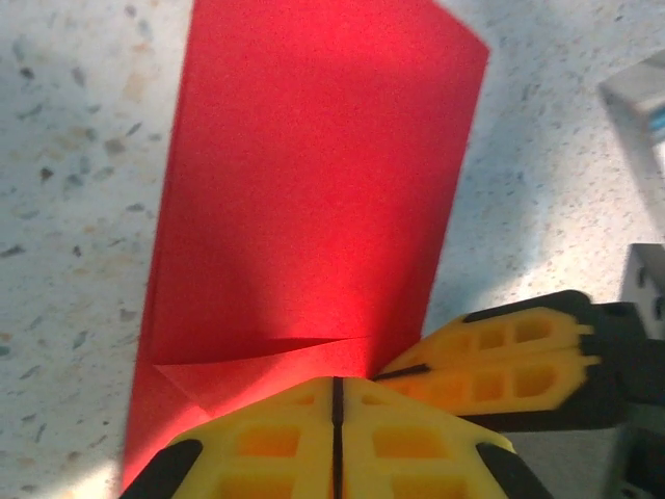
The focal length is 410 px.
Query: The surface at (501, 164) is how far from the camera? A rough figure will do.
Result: The depth is 15 cm.
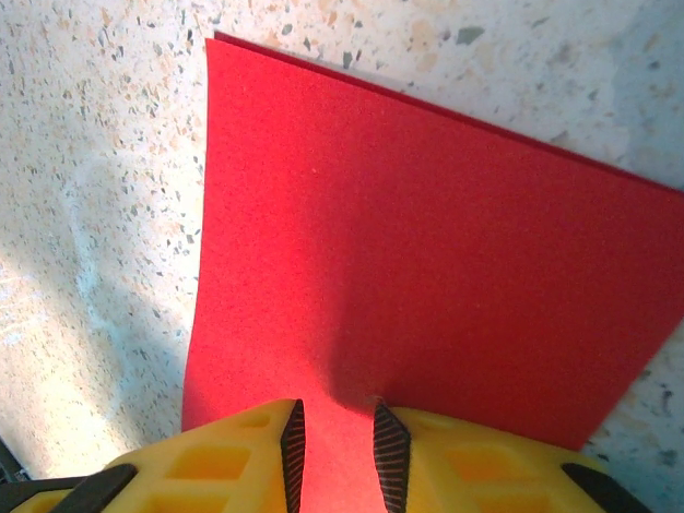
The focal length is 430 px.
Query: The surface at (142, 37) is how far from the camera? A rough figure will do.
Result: The depth is 11 cm.
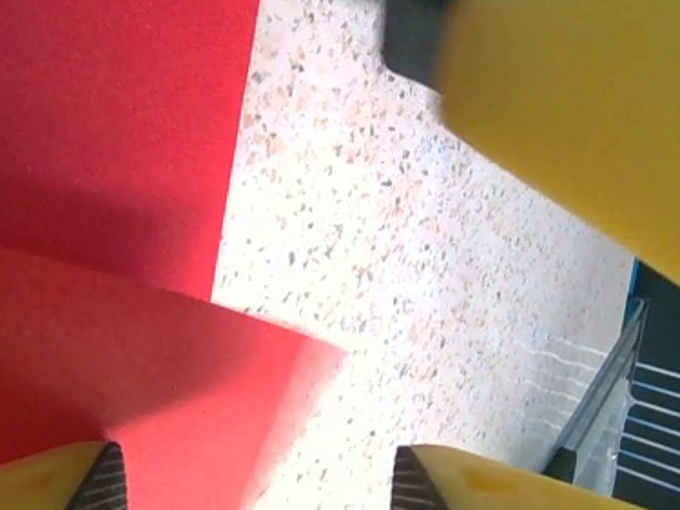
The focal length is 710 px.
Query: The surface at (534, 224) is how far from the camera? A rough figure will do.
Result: The depth is 31 cm.
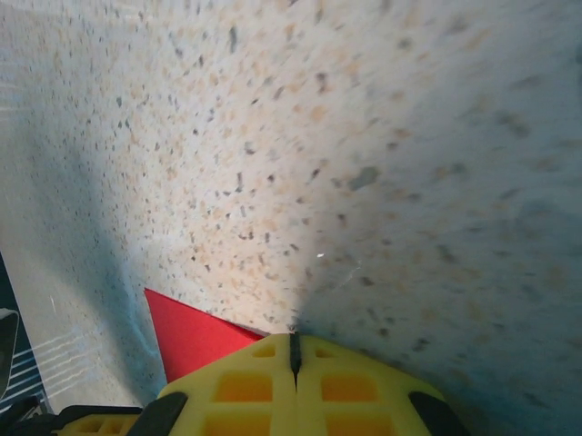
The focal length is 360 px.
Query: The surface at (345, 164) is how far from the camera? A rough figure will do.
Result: The depth is 7 cm.
